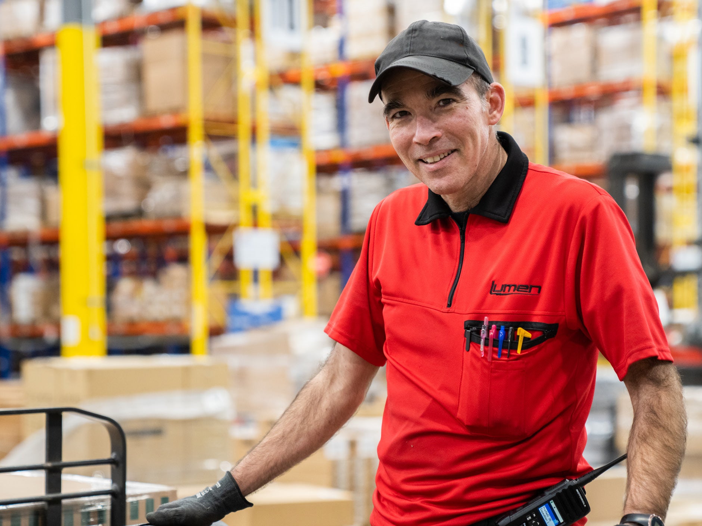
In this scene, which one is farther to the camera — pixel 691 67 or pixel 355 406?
pixel 691 67

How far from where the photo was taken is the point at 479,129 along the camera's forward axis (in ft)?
5.59

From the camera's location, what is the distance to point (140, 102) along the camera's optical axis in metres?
9.13

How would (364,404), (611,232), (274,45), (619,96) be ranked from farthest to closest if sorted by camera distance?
(619,96) > (274,45) > (364,404) > (611,232)

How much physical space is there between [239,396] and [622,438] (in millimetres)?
2497

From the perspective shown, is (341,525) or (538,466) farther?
(341,525)

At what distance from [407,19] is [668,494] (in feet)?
28.1

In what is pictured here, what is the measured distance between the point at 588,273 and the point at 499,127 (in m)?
8.93

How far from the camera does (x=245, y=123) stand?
29.9 ft

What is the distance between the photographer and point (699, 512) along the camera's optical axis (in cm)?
402

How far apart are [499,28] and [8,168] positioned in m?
5.76

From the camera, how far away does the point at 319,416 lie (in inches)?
77.7

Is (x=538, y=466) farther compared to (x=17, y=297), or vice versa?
(x=17, y=297)

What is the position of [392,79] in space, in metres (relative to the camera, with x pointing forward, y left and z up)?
(1.71, -0.07, 0.33)

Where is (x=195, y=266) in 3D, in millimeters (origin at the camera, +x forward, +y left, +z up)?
(8792, 1428, -36)

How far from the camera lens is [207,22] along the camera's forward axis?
9057 mm

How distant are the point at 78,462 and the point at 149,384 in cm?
251

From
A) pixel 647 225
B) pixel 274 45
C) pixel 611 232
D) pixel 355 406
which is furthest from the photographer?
pixel 274 45

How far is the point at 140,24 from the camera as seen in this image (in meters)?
9.05

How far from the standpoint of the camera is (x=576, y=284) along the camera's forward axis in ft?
5.25

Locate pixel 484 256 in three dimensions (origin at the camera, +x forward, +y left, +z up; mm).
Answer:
(1683, -234, 12)

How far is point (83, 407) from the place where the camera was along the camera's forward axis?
164 inches

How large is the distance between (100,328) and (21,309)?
252 centimetres
